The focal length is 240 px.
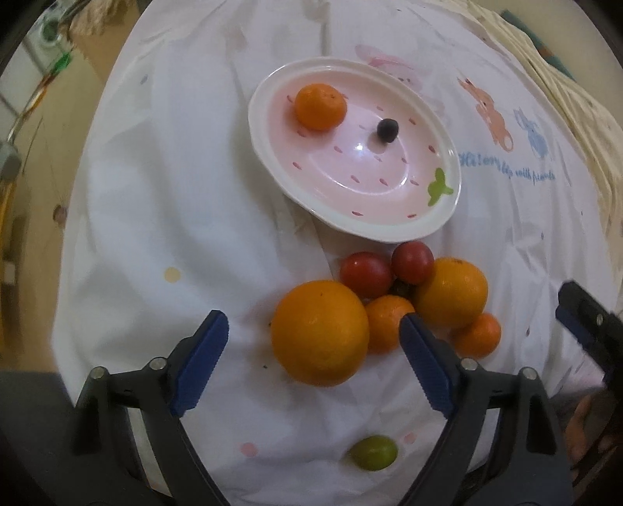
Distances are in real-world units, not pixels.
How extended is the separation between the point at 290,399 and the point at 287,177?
0.481 feet

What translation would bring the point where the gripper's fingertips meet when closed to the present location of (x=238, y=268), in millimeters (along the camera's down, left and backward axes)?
(-23, 47, -16)

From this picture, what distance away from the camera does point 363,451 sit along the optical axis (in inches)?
4.77

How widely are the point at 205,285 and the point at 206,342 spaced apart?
57 mm

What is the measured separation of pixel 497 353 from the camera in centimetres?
16.4

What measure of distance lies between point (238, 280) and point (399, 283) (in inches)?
4.37

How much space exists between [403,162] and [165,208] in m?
0.207

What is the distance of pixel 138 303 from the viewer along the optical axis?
0.116 m

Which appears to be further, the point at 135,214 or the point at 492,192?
the point at 492,192

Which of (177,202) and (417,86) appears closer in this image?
(177,202)

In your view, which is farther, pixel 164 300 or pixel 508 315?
pixel 508 315

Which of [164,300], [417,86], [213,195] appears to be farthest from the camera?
[417,86]

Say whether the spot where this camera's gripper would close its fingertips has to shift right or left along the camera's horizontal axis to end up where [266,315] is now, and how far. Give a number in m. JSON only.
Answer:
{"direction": "left", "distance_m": 0.029}

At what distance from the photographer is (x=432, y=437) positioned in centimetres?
13.7

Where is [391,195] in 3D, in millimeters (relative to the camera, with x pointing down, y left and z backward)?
(-47, -68, -196)

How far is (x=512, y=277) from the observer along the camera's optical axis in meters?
0.198

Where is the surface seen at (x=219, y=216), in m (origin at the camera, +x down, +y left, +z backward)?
(-0.022, 0.061, -0.148)

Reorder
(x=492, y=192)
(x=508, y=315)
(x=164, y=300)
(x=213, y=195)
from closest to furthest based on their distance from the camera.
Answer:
(x=164, y=300)
(x=213, y=195)
(x=508, y=315)
(x=492, y=192)

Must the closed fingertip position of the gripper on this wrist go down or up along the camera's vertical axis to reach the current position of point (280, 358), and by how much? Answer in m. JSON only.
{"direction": "down", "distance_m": 0.024}

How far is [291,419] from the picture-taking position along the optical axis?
0.420 ft

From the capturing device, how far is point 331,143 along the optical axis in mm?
194

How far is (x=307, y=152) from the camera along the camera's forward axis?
0.185 m

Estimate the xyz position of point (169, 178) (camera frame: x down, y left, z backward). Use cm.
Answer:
(-4.9, 9.7, -13.6)

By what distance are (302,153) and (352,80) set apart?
11.4cm

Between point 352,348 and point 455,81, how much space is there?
39.1 centimetres

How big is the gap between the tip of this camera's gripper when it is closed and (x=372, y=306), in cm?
4.3

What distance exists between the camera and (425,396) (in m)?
0.153
